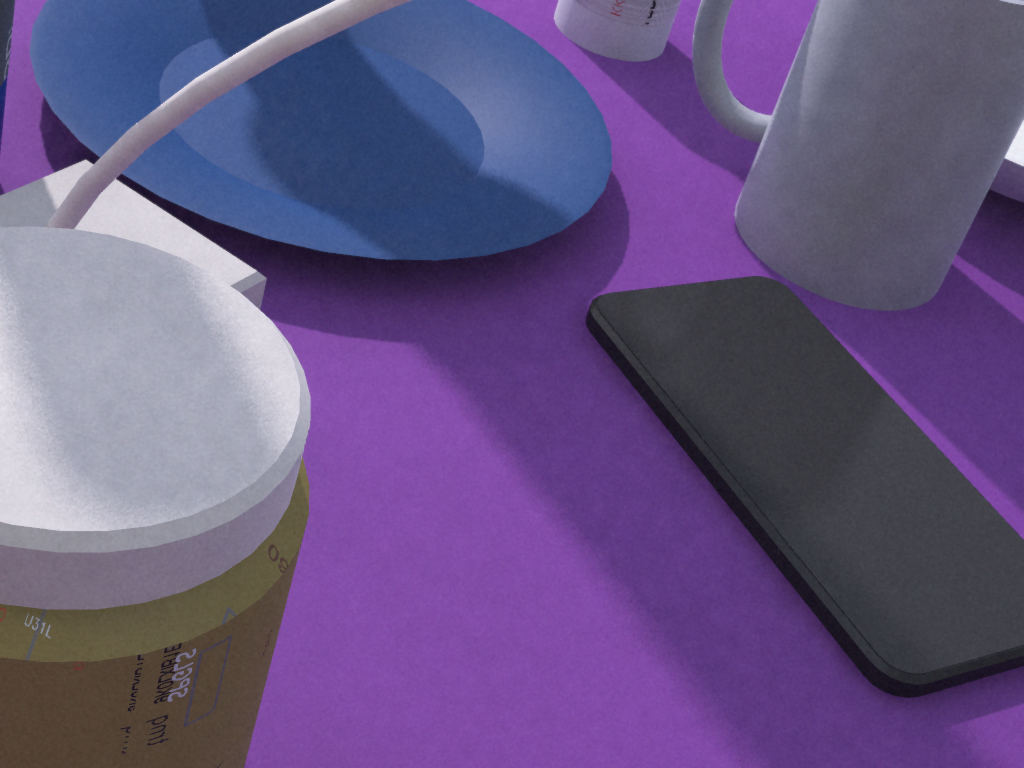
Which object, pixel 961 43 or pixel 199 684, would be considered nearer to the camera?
pixel 199 684

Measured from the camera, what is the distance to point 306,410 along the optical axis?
0.868 feet

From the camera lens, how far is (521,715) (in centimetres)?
39.9

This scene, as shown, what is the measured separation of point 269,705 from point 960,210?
0.957ft

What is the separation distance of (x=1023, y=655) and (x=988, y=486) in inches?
3.02

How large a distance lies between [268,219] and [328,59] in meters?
0.119

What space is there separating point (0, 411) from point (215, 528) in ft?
0.114

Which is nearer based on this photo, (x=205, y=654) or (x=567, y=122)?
(x=205, y=654)

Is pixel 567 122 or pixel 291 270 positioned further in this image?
pixel 567 122

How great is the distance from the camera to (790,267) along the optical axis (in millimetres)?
574

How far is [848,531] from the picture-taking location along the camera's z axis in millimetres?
468

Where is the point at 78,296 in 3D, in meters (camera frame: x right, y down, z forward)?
(-0.067, -0.013, 0.270)

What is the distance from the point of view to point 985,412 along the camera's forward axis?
1.789 ft

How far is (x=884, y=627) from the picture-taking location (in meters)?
0.442

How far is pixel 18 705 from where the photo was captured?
0.244 metres

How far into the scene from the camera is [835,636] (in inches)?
17.46

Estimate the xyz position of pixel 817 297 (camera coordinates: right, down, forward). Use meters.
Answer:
(0.100, -0.028, 0.572)

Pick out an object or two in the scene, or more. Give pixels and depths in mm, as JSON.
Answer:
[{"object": "plate", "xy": [338, 122], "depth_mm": 572}]
